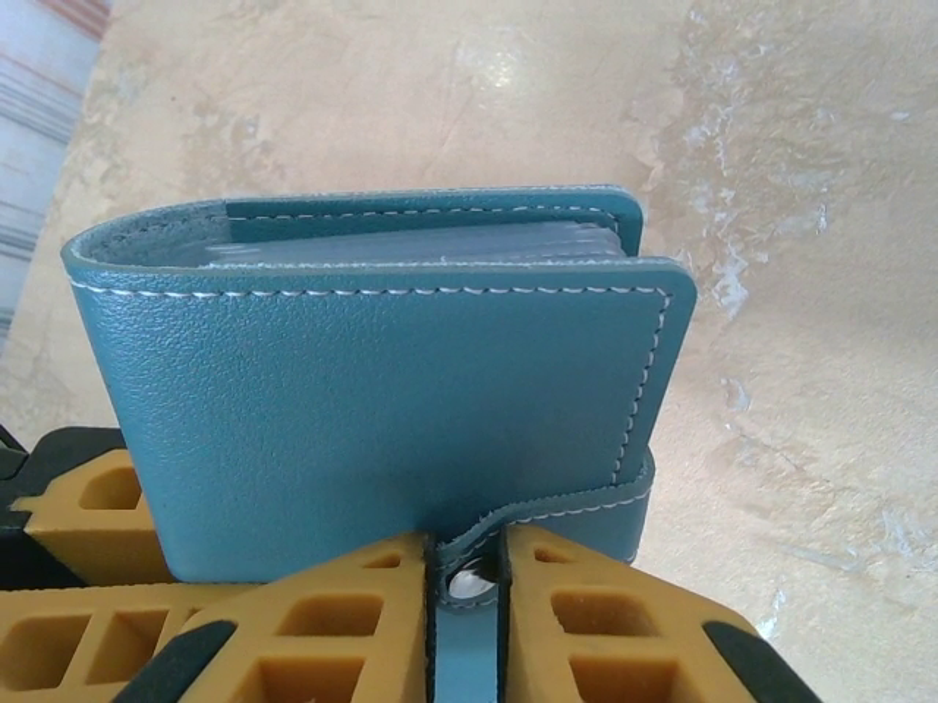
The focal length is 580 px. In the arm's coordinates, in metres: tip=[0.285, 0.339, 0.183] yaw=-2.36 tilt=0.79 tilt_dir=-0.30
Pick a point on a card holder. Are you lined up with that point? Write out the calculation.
Card holder: at (314, 410)
Where the gripper would land if lowered vertically: (469, 556)
Error right in the picture: about -0.006 m
Error up in the picture: about 0.021 m
Picture right, in the arm's axes = (cos(yaw), sin(yaw)) = (cos(-2.36), sin(-2.36)) = (-0.710, -0.704)
Picture up, in the arm's axes = (-sin(yaw), cos(yaw)) = (0.704, -0.710)
Move = error right * picture right + error up * picture up = -0.006 * (-0.710, -0.704) + 0.021 * (0.704, -0.710) = (0.019, -0.011) m
Target = tip + move = (0.285, 0.339) + (0.019, -0.011) = (0.304, 0.328) m
Length of the move = sqrt(0.019^2 + (-0.011)^2) = 0.022 m
Lined up (within 0.02 m)? 0.022 >= 0.02, so no
